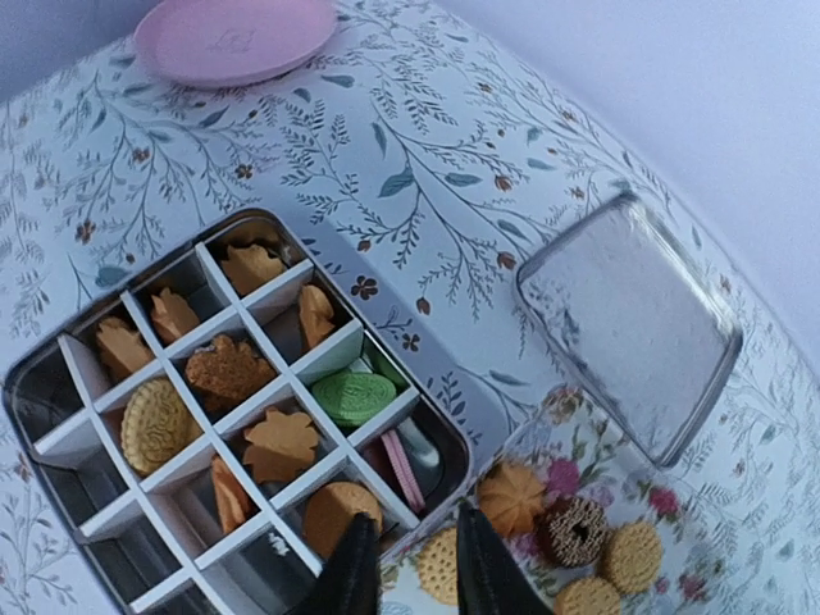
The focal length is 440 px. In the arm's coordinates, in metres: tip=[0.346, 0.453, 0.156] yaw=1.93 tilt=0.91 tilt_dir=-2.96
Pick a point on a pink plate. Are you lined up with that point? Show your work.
Pink plate: at (203, 44)
Where the gripper would land if it went straight down: (358, 513)
Gap right in the image ≈ -0.175 m
Gap up in the image ≈ 0.385 m
Image right, in the arm's axes = (cos(yaw), sin(yaw)) = (cos(1.93), sin(1.93)) = (-0.352, 0.936)
Image up, in the arm's axes = (-sin(yaw), cos(yaw)) = (-0.936, -0.352)
Move = gap right × image right + gap up × image up = -0.175 × (-0.352, 0.936) + 0.385 × (-0.936, -0.352) = (-0.299, -0.299) m
Goal = tip + move = (0.346, 0.453) + (-0.299, -0.299) = (0.047, 0.154) m
Distance to move = √((-0.299)² + (-0.299)²) = 0.423 m
Lined up (within 0.02 m)? 0.423 ≥ 0.02, so no
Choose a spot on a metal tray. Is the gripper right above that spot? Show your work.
Metal tray: at (149, 534)
Where the gripper would land if it went straight down: (358, 513)
Gap right in the image ≈ -0.115 m
Gap up in the image ≈ -0.023 m
Image right, in the arm's axes = (cos(yaw), sin(yaw)) = (cos(1.93), sin(1.93)) = (-0.352, 0.936)
Image up, in the arm's axes = (-sin(yaw), cos(yaw)) = (-0.936, -0.352)
Move = gap right × image right + gap up × image up = -0.115 × (-0.352, 0.936) + (-0.023) × (-0.936, -0.352) = (0.062, -0.100) m
Goal = tip + move = (0.346, 0.453) + (0.062, -0.100) = (0.408, 0.353) m
Distance to move = √(0.062² + (-0.100)²) = 0.118 m
Lined up (within 0.02 m)? 0.118 ≥ 0.02, so no
